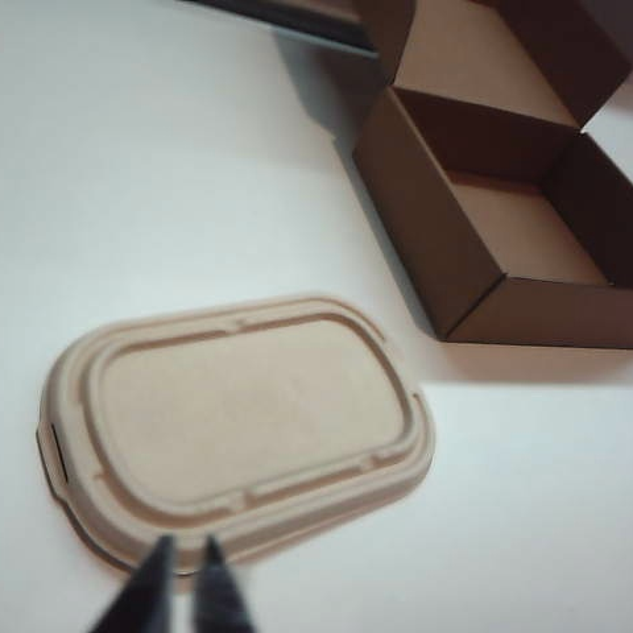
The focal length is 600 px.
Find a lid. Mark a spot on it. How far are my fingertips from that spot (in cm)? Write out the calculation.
Where the fingertips would meet: pixel (188, 558), depth ≈ 9.5 cm
Lid: pixel (249, 425), depth ≈ 27.1 cm
Ahead = object depth - fingertip depth = 27.1 - 9.5 = 17.6 cm
Right of the fingertips ≈ 1.0 cm
Down from the fingertips ≈ 1.1 cm
Total distance = √(ahead² + right² + down²) = √(17.6² + 1.0² + 1.1²) = 17.7 cm
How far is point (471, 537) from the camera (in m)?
0.291
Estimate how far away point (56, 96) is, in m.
0.402
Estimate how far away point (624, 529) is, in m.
0.328
